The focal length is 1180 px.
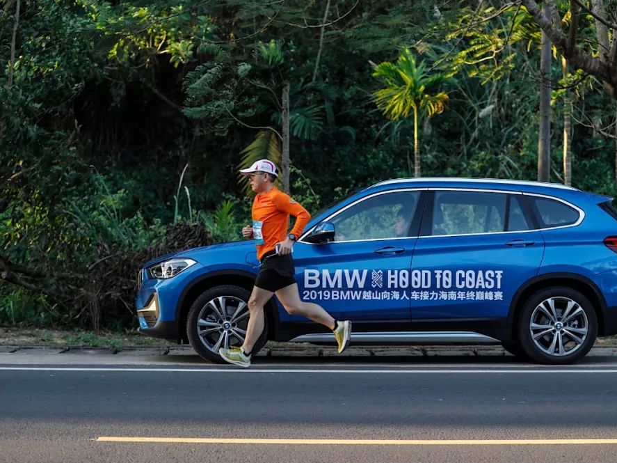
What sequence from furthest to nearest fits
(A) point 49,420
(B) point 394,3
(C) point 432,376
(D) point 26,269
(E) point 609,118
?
1. (E) point 609,118
2. (B) point 394,3
3. (D) point 26,269
4. (C) point 432,376
5. (A) point 49,420

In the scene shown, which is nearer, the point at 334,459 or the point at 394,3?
the point at 334,459

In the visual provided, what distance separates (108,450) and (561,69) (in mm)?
21359

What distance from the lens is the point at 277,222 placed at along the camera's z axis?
10.5 m

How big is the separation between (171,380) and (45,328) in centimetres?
503

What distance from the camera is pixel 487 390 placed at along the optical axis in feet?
30.9

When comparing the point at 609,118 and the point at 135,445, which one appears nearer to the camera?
the point at 135,445

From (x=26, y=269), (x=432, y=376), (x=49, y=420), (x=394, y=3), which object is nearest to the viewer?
(x=49, y=420)

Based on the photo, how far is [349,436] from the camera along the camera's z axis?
7329 millimetres

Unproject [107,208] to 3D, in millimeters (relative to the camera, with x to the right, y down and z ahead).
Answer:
(-2873, -328, 16814)

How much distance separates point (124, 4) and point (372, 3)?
19.5 feet

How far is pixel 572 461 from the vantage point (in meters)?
6.63

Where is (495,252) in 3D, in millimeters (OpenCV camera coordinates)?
(1777, 198, 11171)

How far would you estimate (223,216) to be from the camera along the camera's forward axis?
64.0ft

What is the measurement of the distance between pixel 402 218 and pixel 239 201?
15.0 metres

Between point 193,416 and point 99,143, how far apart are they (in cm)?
2186

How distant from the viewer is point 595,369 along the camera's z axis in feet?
35.8

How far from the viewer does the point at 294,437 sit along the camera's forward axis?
7.31m

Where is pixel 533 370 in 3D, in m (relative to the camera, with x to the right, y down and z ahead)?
(2.07, 1.27, 10.82)

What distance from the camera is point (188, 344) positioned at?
12826 mm

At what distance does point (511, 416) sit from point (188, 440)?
2.36 meters

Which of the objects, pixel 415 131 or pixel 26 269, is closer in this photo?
pixel 26 269

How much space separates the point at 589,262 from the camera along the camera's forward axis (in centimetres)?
1116
